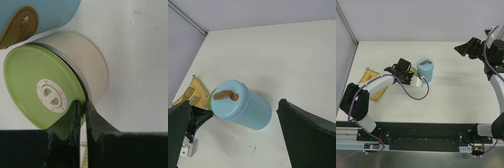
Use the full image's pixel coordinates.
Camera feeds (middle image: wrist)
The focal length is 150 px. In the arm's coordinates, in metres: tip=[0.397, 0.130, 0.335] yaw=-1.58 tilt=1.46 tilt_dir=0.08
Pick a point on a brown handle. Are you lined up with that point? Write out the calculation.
Brown handle: pixel (225, 94)
Where the gripper would land if it went straight down: (313, 146)
Offset right in the picture: about -0.132 m
Offset up in the picture: about 0.110 m
Picture right, in the arm's axes = (cos(yaw), sin(yaw)) = (cos(-1.58), sin(-1.58)) = (-0.009, -1.000)
Picture up, in the arm's axes = (-sin(yaw), cos(yaw)) = (1.000, -0.009)
Move = offset right * picture right + offset up * picture up = -0.132 * (-0.009, -1.000) + 0.110 * (1.000, -0.009) = (0.111, 0.131) m
New position = tip + move = (0.397, 0.130) + (0.111, 0.131) = (0.508, 0.261) m
Distance to move = sqrt(0.111^2 + 0.131^2) = 0.172 m
Lined up (within 0.02 m)? 0.172 >= 0.02, so no
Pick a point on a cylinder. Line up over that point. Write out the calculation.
Cylinder: pixel (244, 105)
Where the gripper would land if it went straight down: (313, 146)
Offset right in the picture: about -0.101 m
Offset up in the picture: about 0.085 m
Picture right, in the arm's axes = (cos(yaw), sin(yaw)) = (cos(-1.58), sin(-1.58)) = (-0.009, -1.000)
Picture up, in the arm's axes = (-sin(yaw), cos(yaw)) = (1.000, -0.009)
Move = offset right * picture right + offset up * picture up = -0.101 * (-0.009, -1.000) + 0.085 * (1.000, -0.009) = (0.086, 0.100) m
New position = tip + move = (0.397, 0.130) + (0.086, 0.100) = (0.483, 0.230) m
Distance to move = sqrt(0.086^2 + 0.100^2) = 0.132 m
Already lined up (within 0.02 m)? 0.132 >= 0.02, so no
